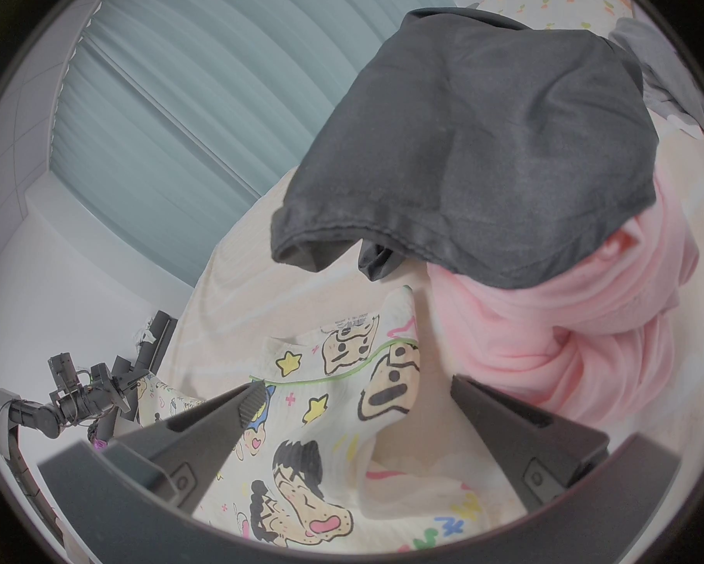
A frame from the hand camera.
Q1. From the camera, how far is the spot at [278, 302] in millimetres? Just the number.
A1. 228

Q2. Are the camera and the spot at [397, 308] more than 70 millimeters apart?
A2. yes

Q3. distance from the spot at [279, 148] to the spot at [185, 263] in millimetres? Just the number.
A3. 1599

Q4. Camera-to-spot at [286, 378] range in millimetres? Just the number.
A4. 142

